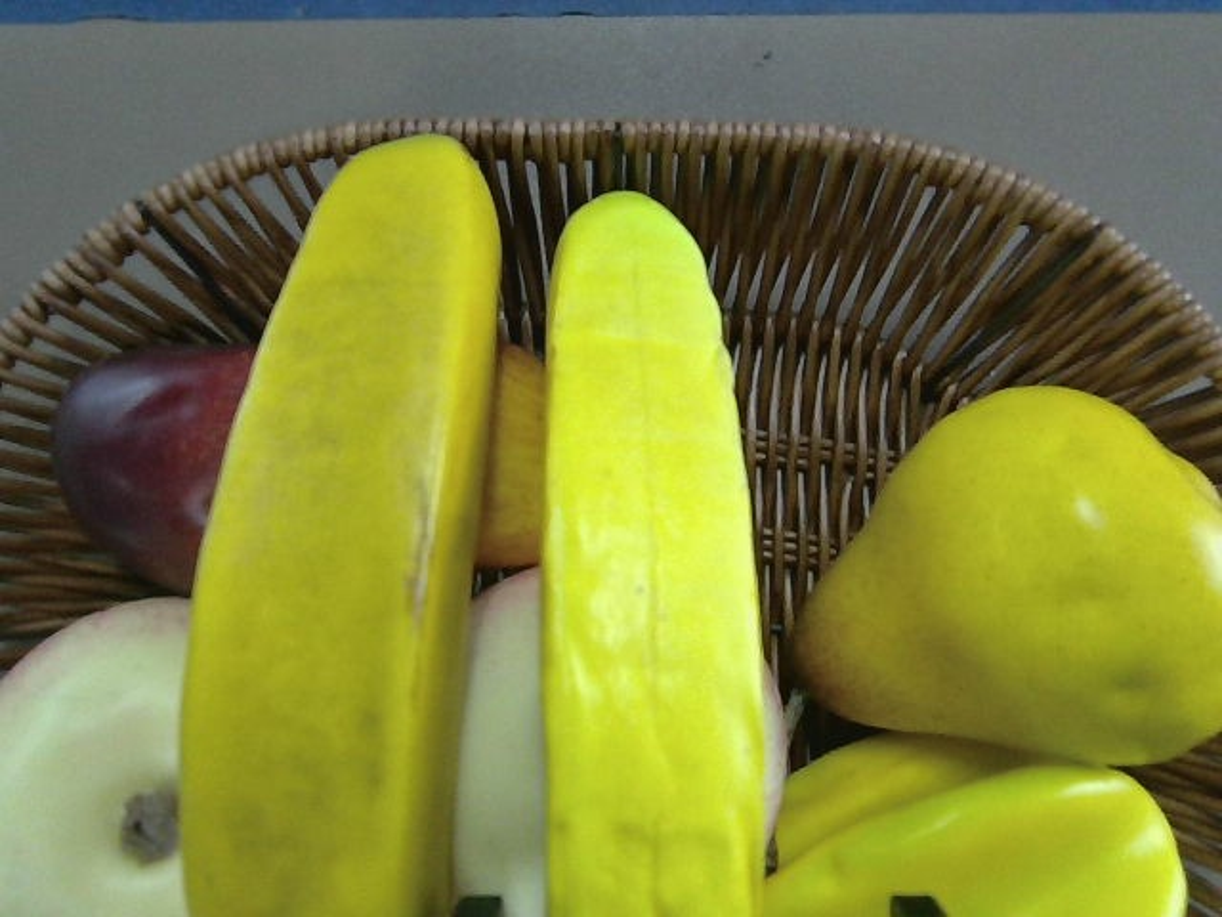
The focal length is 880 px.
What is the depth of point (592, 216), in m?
0.179
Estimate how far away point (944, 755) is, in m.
0.184
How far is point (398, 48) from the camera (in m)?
0.242
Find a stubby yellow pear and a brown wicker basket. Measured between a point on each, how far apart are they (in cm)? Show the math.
Stubby yellow pear: pixel (1024, 593), depth ≈ 15.7 cm
Brown wicker basket: pixel (902, 277), depth ≈ 21.3 cm
Difference across the image ≈ 6.7 cm
Depth difference = 21.3 − 15.7 = 5.6 cm
Distance = √(difference across the image² + depth difference²) = √(6.7² + 5.6²) = 8.7 cm
